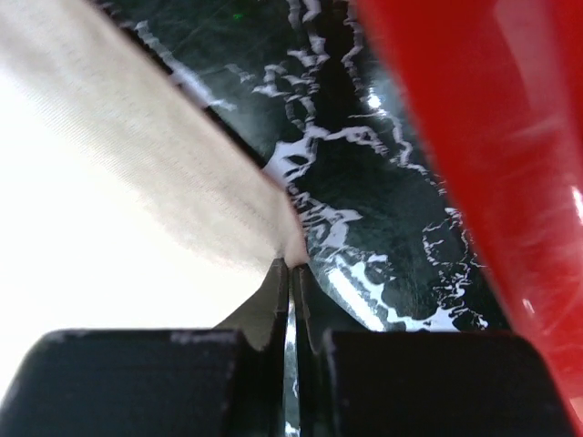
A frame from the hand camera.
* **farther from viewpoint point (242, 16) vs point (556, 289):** Point (556, 289).
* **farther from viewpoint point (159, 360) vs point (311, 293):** Point (311, 293).
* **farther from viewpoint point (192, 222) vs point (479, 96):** Point (192, 222).
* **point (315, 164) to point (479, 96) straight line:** 5.6 cm.
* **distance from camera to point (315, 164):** 12.6 cm.
